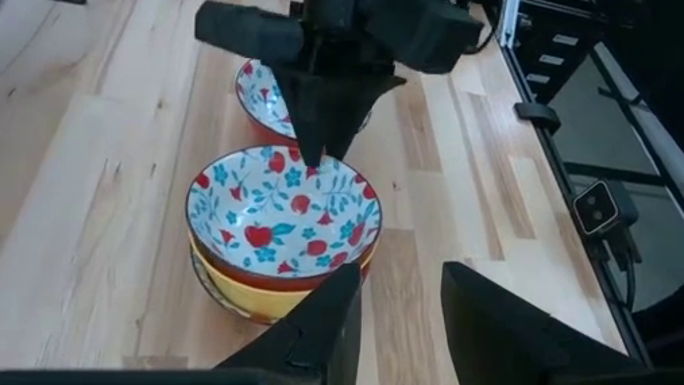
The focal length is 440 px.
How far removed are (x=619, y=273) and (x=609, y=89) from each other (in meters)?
2.38

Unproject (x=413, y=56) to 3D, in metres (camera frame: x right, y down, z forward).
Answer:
(0.039, -0.074, 0.239)

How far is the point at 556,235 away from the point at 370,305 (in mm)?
219

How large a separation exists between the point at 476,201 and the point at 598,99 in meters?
2.25

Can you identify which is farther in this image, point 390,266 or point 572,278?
point 572,278

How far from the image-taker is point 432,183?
43.7 cm

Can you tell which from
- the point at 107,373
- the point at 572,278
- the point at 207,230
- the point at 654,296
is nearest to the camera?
the point at 107,373

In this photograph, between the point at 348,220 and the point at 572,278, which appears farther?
the point at 572,278

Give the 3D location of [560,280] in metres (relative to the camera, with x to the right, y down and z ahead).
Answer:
(0.206, 0.082, 0.396)

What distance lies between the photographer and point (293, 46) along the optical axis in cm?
23.3

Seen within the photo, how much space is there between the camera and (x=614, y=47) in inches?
97.09

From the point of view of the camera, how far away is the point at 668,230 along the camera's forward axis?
1749 millimetres

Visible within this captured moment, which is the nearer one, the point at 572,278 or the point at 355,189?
the point at 355,189

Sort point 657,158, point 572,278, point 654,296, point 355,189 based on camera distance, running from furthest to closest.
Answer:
point 657,158, point 654,296, point 572,278, point 355,189

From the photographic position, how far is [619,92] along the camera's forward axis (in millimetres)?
2341

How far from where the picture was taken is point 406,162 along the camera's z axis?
446 mm

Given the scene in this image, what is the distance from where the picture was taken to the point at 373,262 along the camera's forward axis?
36.6cm

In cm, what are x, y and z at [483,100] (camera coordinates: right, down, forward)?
(17.8, -11.5, 54.2)

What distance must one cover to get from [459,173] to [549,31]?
44.3 centimetres

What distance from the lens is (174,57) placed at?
46.4cm

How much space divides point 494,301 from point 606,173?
2.15 meters

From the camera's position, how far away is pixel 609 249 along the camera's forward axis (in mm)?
411

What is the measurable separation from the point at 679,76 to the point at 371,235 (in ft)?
8.12
